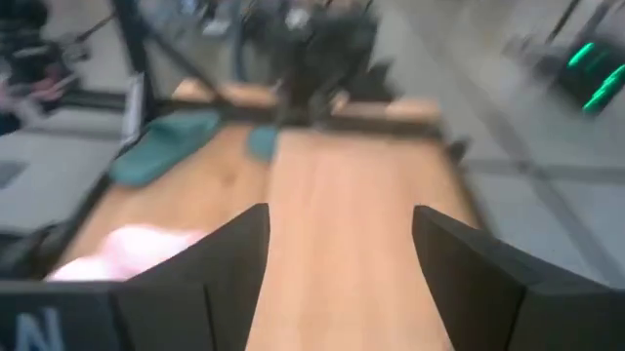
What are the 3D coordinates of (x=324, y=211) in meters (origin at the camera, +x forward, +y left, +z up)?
(0.588, -0.026, -0.065)

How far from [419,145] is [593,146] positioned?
238.4 cm

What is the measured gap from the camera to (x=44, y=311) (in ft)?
0.116

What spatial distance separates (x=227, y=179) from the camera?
0.634 metres

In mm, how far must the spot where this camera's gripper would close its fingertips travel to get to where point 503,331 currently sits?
55

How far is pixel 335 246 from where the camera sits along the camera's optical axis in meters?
0.537

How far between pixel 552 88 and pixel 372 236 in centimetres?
324.9

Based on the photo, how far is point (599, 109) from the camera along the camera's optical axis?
2636 millimetres

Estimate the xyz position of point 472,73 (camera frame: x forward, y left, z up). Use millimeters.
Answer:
(2974, -1524, 963)

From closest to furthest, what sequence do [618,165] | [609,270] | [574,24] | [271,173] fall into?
[271,173], [609,270], [618,165], [574,24]

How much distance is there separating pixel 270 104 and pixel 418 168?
0.378 m

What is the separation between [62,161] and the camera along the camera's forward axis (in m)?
1.708

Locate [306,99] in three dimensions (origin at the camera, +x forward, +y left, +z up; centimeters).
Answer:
(68.9, 0.9, 16.4)

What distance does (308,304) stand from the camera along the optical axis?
18.27 inches

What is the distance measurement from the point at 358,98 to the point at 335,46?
10.8cm

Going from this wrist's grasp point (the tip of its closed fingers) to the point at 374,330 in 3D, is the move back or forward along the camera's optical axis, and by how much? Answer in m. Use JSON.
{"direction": "forward", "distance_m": 0.336}

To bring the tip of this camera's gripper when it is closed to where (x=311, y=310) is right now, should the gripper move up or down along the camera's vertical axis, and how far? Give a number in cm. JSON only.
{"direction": "down", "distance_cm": 17.7}

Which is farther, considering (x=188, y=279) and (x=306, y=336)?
(x=306, y=336)

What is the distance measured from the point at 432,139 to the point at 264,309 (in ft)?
1.758

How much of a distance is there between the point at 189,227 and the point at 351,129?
1.379 ft

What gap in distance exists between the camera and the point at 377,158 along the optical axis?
0.699m

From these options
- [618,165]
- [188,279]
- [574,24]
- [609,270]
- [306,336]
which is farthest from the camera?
[574,24]

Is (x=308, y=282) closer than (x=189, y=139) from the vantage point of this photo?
Yes

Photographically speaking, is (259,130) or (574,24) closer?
(259,130)

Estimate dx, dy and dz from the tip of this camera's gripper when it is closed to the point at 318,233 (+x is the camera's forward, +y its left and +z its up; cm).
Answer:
(44.3, -0.4, -8.2)

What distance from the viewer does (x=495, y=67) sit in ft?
10.096

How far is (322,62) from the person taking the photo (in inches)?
24.56
